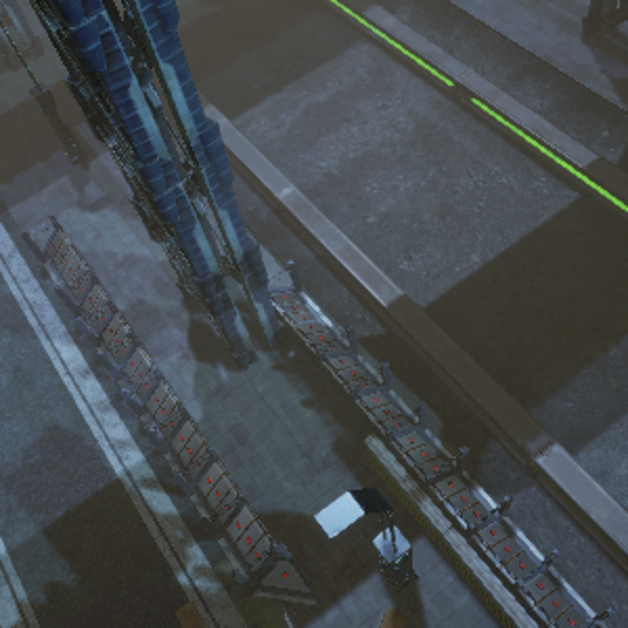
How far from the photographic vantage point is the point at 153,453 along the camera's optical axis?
14990mm

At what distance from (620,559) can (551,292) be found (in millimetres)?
6657

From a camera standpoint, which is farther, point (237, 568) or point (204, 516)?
point (204, 516)

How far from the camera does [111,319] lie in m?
16.4

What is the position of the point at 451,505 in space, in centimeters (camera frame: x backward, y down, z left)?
(-1250, 364, -258)

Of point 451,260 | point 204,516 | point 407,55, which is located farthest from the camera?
point 407,55

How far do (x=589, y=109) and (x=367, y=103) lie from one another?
6.55 meters

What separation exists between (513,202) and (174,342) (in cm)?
997

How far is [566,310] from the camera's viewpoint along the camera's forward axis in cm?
1673

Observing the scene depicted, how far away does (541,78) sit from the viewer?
20208 mm

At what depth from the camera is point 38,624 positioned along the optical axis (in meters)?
13.3

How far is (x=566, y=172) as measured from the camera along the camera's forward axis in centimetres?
1880

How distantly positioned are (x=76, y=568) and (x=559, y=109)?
17.6 meters

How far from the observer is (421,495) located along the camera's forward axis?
12.8 metres

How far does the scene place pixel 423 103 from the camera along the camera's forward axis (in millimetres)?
21330

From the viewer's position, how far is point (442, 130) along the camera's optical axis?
811 inches

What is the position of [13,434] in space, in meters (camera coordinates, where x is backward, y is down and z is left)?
(-15.75, 2.91, 7.20)

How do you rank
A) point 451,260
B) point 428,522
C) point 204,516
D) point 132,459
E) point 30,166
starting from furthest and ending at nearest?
point 30,166 → point 451,260 → point 132,459 → point 204,516 → point 428,522

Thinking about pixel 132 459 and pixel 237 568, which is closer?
pixel 237 568

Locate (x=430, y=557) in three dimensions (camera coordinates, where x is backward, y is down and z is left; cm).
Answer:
(-1297, 482, -228)

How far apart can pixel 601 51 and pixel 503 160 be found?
4.21 m

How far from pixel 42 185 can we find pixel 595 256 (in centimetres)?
1580

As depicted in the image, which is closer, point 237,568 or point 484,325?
point 237,568
